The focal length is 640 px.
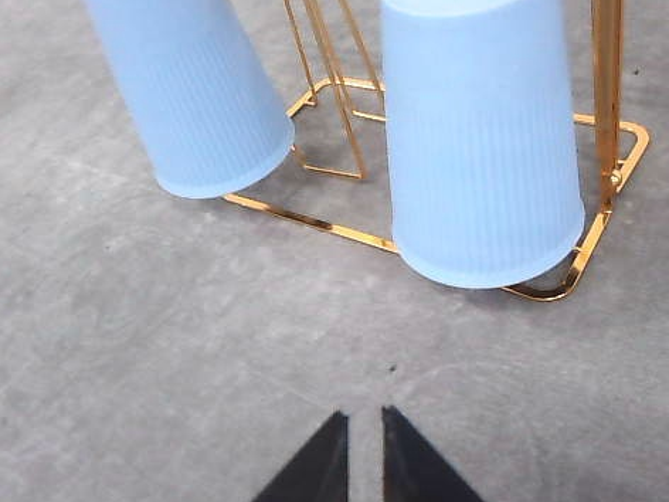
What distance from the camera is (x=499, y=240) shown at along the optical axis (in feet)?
0.80

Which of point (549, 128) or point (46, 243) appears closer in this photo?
point (549, 128)

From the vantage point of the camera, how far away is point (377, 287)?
1.071 ft

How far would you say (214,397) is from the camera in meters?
0.31

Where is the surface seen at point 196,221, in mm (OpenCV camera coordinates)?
(-86, -18, 403)

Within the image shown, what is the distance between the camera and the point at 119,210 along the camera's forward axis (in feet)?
1.42

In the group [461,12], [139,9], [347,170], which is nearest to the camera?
[461,12]

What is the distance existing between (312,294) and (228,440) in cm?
8.6

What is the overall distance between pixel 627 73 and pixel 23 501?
396 mm

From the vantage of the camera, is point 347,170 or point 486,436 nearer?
point 486,436

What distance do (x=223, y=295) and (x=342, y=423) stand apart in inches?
9.59

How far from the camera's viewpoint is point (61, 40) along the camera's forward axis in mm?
647

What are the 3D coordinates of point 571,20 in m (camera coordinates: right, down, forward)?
(0.160, -0.155, 0.433)

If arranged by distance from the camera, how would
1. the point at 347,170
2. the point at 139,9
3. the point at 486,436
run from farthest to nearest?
the point at 347,170 > the point at 139,9 > the point at 486,436

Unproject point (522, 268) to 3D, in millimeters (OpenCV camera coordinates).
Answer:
(74, 7, 249)

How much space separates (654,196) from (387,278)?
0.14 m

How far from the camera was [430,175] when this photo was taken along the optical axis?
0.24 metres

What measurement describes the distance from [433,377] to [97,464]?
0.16 metres

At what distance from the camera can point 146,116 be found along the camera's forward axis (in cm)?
32.4

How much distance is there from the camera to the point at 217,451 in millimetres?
288

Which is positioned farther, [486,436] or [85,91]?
[85,91]

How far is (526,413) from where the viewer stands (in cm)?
25.7

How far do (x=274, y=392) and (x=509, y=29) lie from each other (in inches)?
7.41
